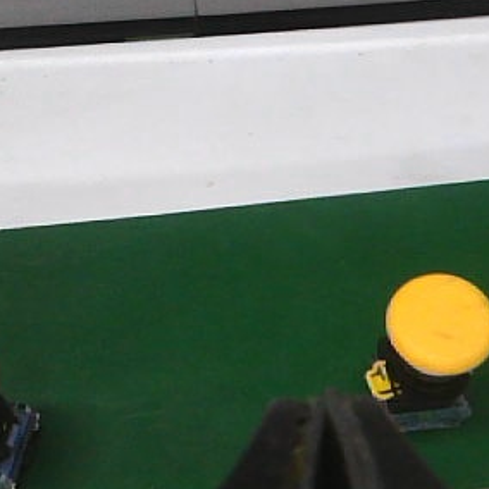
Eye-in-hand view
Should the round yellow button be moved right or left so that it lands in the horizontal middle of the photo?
Left.

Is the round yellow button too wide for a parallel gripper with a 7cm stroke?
No.

